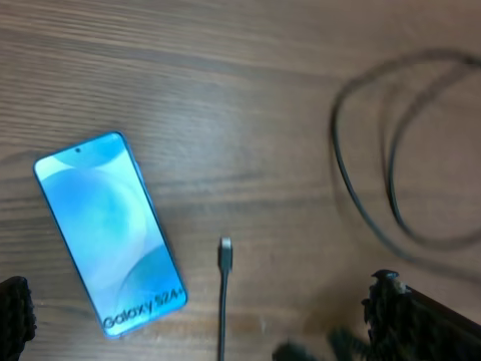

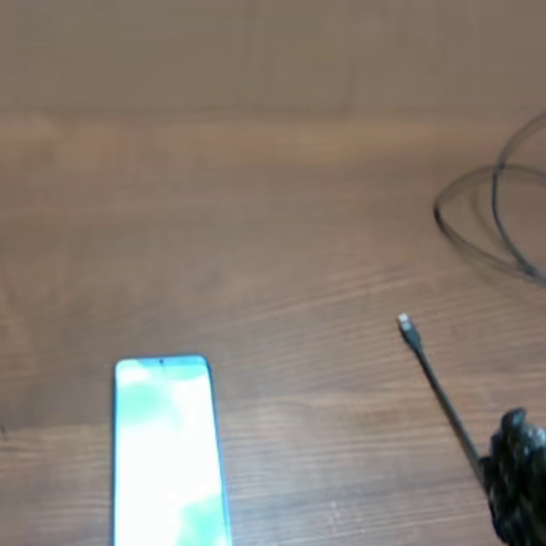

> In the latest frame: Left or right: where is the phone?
Left.
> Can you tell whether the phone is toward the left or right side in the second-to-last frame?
Left.
